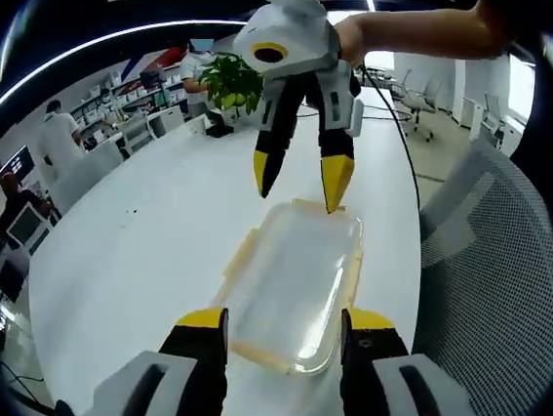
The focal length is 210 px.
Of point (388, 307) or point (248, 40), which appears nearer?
point (248, 40)

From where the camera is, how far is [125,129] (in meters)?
2.25

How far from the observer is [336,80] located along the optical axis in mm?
141

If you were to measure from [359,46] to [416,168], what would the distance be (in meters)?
2.21

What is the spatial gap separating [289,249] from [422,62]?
16.957 feet

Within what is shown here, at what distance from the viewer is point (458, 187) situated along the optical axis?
21.1 centimetres

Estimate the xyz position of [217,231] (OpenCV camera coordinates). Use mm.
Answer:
(-99, 39, 332)

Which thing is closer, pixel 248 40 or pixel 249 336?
pixel 248 40

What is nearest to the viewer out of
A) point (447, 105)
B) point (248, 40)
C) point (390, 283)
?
point (248, 40)

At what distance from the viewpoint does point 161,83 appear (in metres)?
3.27

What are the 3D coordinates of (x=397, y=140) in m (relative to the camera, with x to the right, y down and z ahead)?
(0.367, -0.211, 0.530)

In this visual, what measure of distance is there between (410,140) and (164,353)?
3.14 meters

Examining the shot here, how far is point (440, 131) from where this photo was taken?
2580mm

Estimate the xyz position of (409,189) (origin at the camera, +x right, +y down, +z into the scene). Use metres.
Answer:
(0.259, -0.037, 0.344)

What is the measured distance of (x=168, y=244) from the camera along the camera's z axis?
1.063ft

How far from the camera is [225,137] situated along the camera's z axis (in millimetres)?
714

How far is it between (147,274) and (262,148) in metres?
0.27

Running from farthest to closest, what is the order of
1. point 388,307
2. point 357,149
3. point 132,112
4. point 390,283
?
point 132,112 > point 357,149 > point 390,283 > point 388,307

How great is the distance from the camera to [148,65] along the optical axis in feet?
12.84

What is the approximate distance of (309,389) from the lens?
5.52 inches

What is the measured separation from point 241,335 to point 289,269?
10.5cm

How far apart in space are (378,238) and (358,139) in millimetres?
381

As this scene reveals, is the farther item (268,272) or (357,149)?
(357,149)
